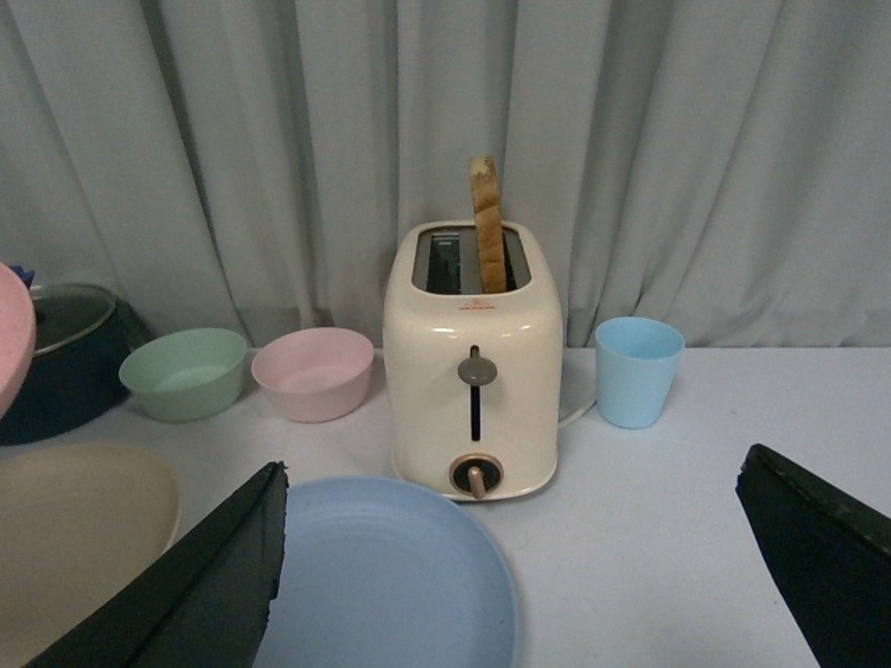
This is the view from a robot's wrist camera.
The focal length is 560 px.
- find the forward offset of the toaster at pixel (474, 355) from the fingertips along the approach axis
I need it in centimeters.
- 22.8 cm
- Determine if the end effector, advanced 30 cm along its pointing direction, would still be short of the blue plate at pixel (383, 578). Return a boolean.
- false
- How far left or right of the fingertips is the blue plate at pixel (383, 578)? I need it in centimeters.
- left 5.1 cm
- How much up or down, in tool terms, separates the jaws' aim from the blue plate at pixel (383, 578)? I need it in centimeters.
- down 25.8 cm
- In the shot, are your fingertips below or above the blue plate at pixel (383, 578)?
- above
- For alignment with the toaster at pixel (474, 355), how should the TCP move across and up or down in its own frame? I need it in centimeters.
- right 0.9 cm, then down 11.7 cm
